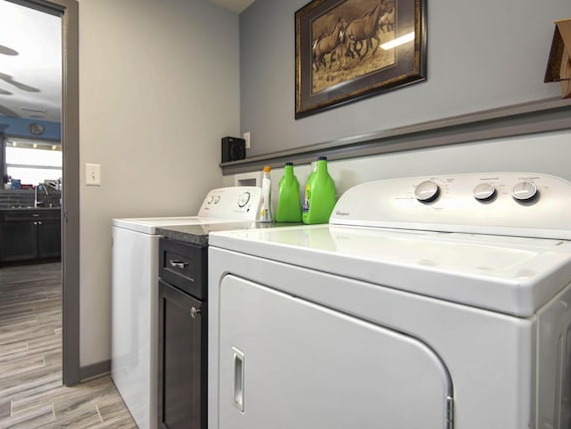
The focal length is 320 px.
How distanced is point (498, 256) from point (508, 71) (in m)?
0.88

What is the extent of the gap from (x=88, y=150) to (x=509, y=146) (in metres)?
1.92

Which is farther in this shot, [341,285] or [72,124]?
[72,124]

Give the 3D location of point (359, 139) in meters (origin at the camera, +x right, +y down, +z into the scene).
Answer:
(0.33, -0.33, 1.43)

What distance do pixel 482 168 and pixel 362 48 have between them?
32.3 inches

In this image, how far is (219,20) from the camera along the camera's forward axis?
2278mm

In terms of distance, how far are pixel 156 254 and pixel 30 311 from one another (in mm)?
2454

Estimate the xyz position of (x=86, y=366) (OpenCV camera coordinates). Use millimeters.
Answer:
(-1094, 834, 1753)

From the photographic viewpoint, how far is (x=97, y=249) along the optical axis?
1.79m

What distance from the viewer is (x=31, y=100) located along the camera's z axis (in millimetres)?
4735

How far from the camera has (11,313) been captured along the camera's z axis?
2766mm

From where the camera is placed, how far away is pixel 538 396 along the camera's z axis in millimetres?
381

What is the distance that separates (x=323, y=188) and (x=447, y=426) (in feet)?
3.69

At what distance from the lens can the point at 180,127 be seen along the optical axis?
2.10 metres

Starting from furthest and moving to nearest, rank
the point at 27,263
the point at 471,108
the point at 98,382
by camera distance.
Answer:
the point at 27,263, the point at 98,382, the point at 471,108

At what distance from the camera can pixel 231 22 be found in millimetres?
2342

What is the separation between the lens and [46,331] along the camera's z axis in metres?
2.43

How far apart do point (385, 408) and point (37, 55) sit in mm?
4383

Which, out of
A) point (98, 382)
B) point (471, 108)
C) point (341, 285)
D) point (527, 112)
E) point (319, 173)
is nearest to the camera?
point (341, 285)

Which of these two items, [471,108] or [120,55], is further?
[120,55]

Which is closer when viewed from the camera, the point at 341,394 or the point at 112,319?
the point at 341,394

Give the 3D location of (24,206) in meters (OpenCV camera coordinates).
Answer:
(-4.30, -0.13, 5.23)

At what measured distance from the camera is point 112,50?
5.96 ft
